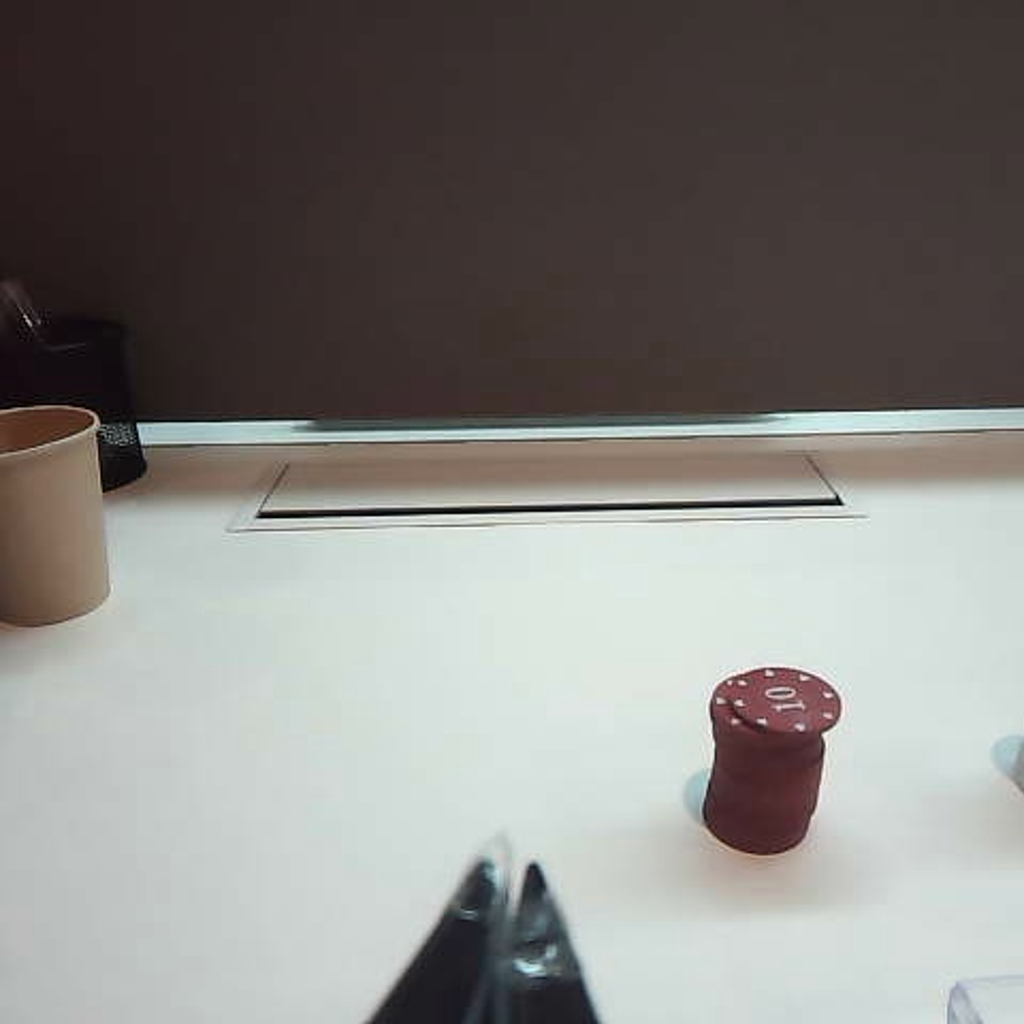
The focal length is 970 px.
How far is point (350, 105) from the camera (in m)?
0.618
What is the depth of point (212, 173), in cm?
63.0
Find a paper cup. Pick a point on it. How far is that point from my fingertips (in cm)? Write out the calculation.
Where the fingertips would meet: pixel (503, 902), depth ≈ 9.5 cm
Paper cup: pixel (24, 515), depth ≈ 46.0 cm
Ahead = object depth - fingertip depth = 46.0 - 9.5 = 36.5 cm
Right of the fingertips ≈ -26.2 cm
Down from the fingertips ≈ -3.8 cm
Distance = √(ahead² + right² + down²) = √(36.5² + (-26.2)² + (-3.8)²) = 45.1 cm
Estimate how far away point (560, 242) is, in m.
0.664
